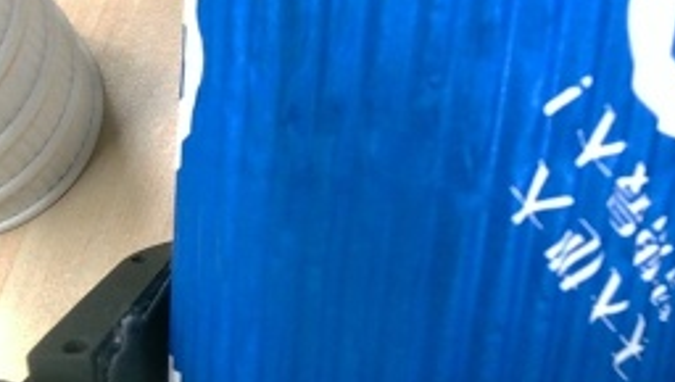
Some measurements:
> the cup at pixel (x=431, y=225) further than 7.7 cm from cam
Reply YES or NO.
NO.
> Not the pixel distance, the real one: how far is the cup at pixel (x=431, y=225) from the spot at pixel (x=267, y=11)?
2.2 cm.
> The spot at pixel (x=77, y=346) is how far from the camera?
6.3 cm.
